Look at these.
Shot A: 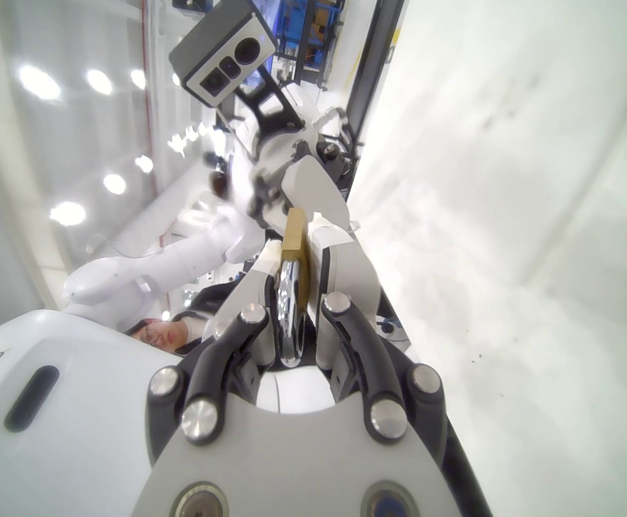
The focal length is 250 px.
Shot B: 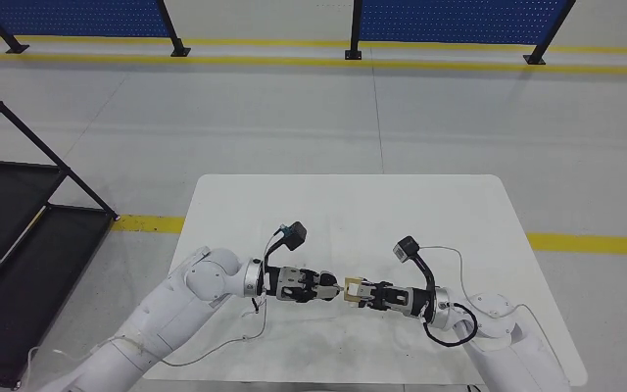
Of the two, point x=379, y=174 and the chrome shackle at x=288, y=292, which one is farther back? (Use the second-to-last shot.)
Point x=379, y=174.
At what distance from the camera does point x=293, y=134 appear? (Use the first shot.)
21.6 centimeters.
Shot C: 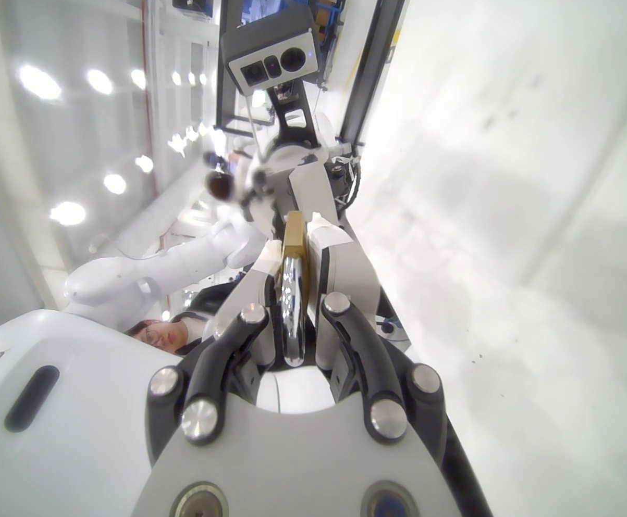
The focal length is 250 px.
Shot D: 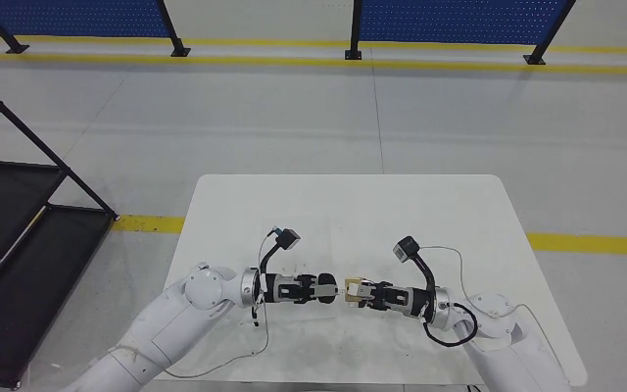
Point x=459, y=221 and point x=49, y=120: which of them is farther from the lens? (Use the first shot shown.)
Point x=49, y=120.
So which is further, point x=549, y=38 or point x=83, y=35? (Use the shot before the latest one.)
Point x=83, y=35.
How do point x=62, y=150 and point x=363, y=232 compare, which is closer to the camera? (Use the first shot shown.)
Point x=363, y=232.
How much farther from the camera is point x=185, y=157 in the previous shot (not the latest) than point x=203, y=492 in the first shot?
528.2 centimeters.
